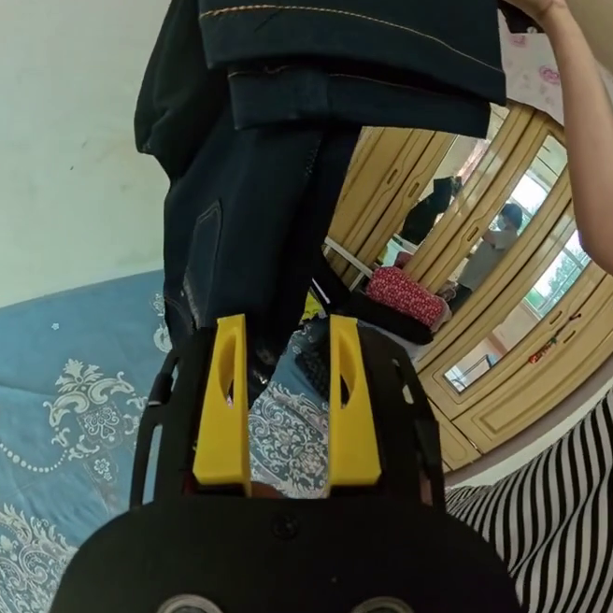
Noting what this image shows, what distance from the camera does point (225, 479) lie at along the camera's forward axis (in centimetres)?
5.7

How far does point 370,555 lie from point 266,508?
0.97 inches

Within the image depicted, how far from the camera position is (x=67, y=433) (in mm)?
328

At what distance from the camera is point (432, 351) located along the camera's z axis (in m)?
1.114

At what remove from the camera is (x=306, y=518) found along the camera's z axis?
0.147 feet

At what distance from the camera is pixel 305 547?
0.129 feet

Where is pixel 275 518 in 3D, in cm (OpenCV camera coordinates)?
(-0.6, 4.5, 4.5)

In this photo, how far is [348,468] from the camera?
0.061 m

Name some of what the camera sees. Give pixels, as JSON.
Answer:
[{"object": "blue patterned sheet", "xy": [3, 433]}, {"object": "yellow mirrored wardrobe", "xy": [544, 281]}, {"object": "black jeans", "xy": [283, 104]}]

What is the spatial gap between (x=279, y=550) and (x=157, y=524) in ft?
0.091

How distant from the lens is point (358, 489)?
2.29 inches

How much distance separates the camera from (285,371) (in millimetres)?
659

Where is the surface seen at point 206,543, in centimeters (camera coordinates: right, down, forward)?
(-2.0, 4.9, 3.8)
